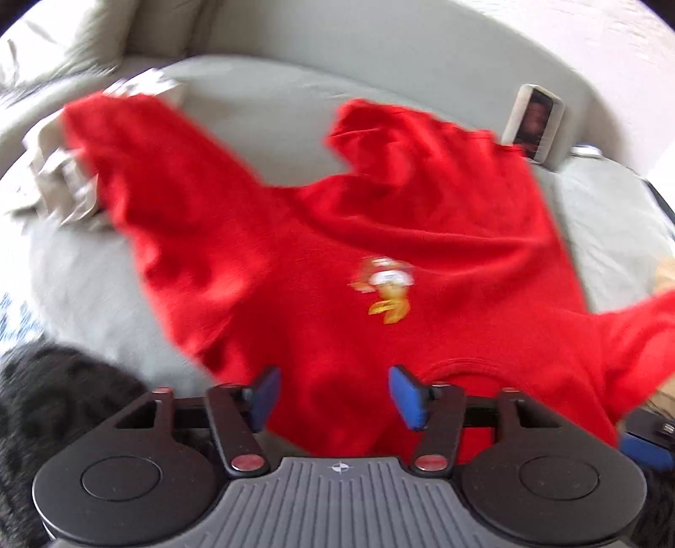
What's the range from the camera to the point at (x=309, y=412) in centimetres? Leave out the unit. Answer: 16.5
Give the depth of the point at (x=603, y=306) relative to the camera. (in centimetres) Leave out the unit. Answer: 30.3
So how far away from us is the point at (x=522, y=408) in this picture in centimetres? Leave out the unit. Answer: 7.7
